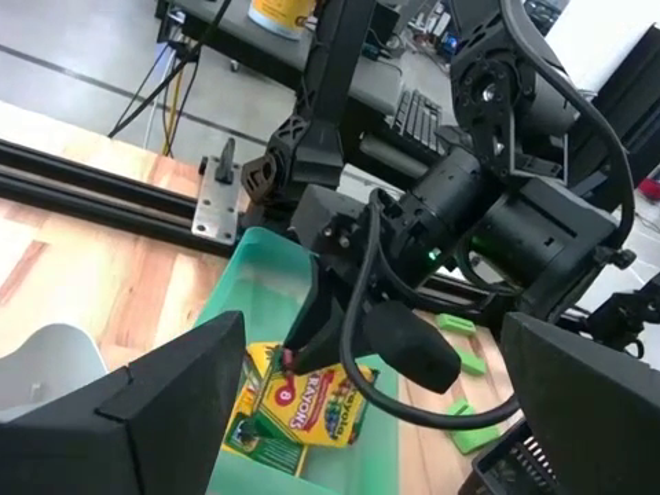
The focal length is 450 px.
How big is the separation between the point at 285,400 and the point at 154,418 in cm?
31.4

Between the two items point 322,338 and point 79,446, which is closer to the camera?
point 79,446

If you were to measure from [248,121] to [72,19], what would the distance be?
4.179ft

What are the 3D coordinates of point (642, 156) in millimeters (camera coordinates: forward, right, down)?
(486, 347, -101)

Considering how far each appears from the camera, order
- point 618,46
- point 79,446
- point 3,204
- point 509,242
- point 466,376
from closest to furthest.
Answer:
point 79,446
point 509,242
point 3,204
point 466,376
point 618,46

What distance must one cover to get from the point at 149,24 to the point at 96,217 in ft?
11.11

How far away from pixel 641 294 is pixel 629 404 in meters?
0.74

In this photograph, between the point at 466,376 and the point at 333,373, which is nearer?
the point at 333,373

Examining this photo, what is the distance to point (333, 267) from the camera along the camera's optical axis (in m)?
0.30

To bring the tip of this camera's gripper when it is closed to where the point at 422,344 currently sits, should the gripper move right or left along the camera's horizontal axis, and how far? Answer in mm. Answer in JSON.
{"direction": "right", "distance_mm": 40}

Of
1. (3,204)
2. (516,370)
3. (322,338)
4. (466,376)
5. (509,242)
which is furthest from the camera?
(466,376)

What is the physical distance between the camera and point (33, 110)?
1.94m

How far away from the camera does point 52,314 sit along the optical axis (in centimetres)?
37.4

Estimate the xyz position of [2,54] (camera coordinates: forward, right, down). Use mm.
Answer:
(2166, -1596, -941)

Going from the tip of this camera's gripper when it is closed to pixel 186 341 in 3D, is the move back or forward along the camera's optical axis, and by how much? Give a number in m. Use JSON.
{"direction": "back", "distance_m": 0.023}

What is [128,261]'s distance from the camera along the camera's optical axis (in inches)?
17.81

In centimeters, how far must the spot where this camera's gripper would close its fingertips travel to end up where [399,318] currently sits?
14.9

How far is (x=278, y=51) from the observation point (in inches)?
30.77

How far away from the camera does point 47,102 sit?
2.04 m

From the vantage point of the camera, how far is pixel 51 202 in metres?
0.46

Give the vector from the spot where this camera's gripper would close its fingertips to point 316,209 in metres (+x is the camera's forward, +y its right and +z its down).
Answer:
(0.172, -0.019, -0.044)

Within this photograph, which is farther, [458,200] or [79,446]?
[458,200]

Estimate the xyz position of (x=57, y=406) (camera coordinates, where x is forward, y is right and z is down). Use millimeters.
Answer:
(63, -39, 23)

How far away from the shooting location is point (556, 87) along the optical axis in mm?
252

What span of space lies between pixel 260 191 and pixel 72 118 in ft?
6.46

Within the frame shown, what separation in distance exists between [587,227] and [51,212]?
1.569 feet

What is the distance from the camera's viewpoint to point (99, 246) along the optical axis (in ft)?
1.48
